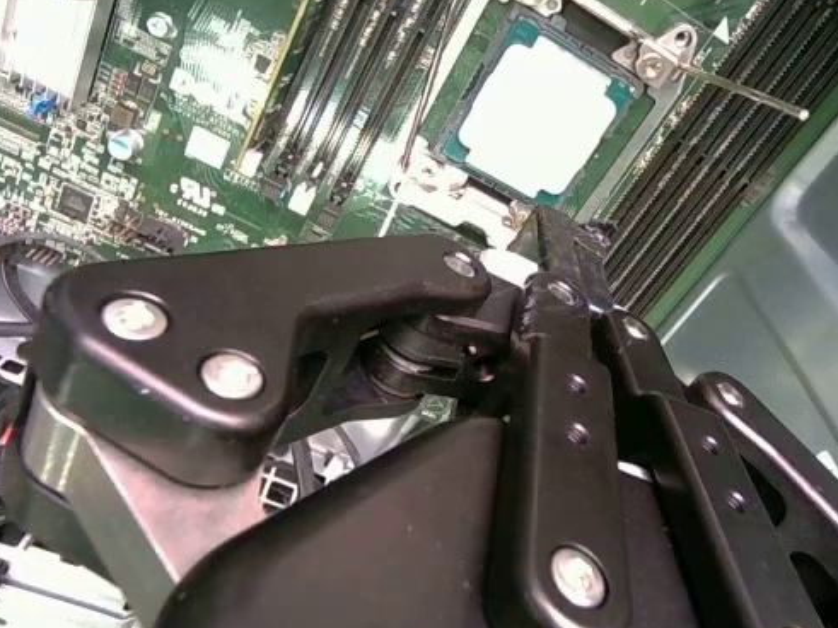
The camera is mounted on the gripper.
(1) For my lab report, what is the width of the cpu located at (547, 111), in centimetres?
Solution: 4.3 cm or so.
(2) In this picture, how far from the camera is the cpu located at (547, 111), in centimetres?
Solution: 22.5 cm from the camera.
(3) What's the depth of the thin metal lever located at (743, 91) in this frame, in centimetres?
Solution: Its depth is about 22.1 cm.
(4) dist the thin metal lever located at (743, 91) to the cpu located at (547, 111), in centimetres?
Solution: It comes to 6.5 cm.
